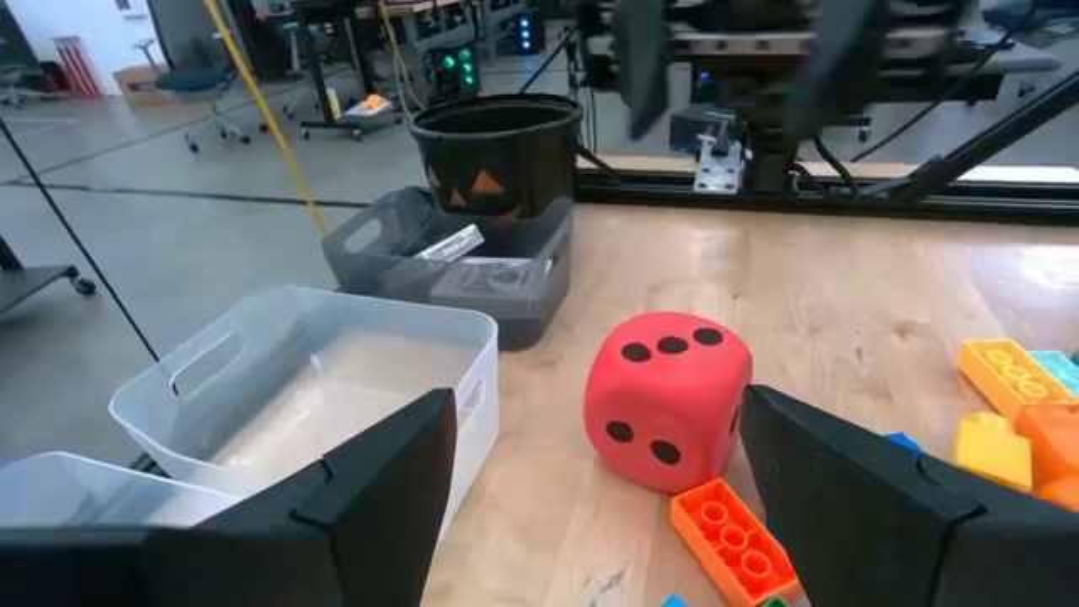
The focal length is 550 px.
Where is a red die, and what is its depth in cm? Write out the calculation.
Location: (671, 368)
Opposite edges: (644, 485), (684, 314)
Size in the image = √((684 - 644)² + (485 - 314)²) = 176 px
Actual size ≈ 10.3 cm
Depth = focal length × actual size / size in the image = 550 × 10.3 / 176 = 32.2 cm
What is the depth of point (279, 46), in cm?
435.7
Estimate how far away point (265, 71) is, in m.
4.450
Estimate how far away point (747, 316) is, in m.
0.460
